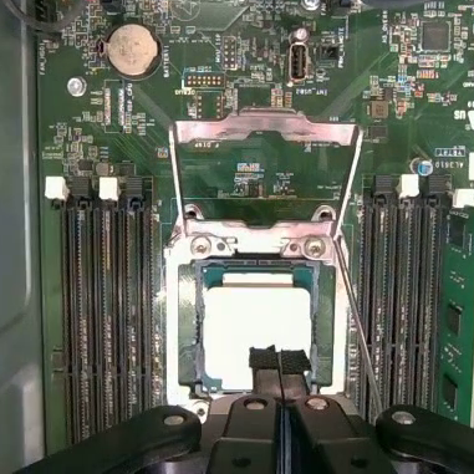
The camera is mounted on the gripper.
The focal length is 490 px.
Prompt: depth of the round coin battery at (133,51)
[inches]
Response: 7.7in

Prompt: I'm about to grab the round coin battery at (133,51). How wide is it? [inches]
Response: 0.8in

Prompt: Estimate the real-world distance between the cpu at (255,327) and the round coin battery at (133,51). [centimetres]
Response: 12.1cm

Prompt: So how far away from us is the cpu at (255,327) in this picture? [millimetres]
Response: 200mm

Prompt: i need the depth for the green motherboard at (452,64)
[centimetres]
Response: 20.3cm

